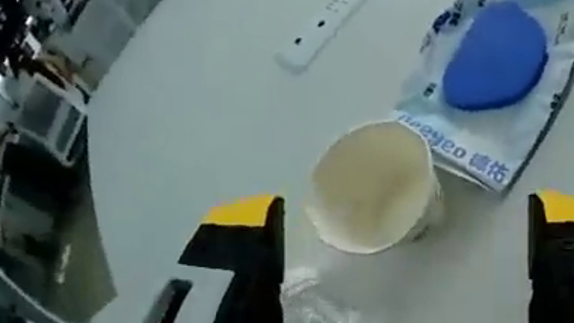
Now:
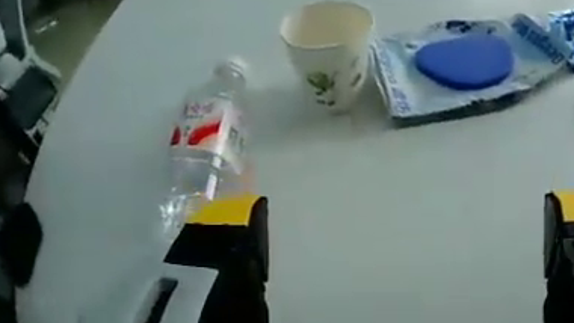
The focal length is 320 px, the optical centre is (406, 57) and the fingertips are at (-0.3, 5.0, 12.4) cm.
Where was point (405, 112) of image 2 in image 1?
[506, 176]
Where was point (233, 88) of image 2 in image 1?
[316, 300]
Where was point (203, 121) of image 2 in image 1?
out of view
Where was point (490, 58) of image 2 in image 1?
[515, 34]
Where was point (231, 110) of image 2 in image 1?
out of view
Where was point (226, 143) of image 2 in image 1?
out of view
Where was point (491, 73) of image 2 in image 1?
[535, 53]
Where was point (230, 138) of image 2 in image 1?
out of view
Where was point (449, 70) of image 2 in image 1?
[495, 85]
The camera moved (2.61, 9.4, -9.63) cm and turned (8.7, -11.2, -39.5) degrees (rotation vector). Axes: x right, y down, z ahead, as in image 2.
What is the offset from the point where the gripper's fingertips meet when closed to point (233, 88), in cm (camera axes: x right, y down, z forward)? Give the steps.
Same point in image 1: (316, 300)
Lens distortion: too large to triangulate
Depth by eye ≈ 23.4 cm
Right of the camera ≈ -14.2 cm
Down from the camera ≈ 2.5 cm
Offset = (right, down, depth) - fingertips = (-14.2, 2.5, 23.4) - (-0.3, 5.0, 12.4) = (-13.9, -2.5, 11.0) cm
Between the fingers? no
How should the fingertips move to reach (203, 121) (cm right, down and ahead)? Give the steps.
Same point in image 1: out of view, so can't triangulate
Depth by eye ≈ 18.9 cm
Right of the camera ≈ -14.3 cm
Down from the camera ≈ 4.5 cm
Offset = (right, down, depth) - fingertips = (-14.3, 4.5, 18.9) - (-0.3, 5.0, 12.4) = (-14.0, -0.5, 6.5) cm
Between the fingers? no
